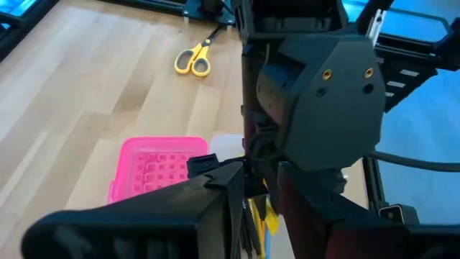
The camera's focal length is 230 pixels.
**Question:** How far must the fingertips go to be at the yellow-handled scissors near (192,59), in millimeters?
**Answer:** ~439 millimeters

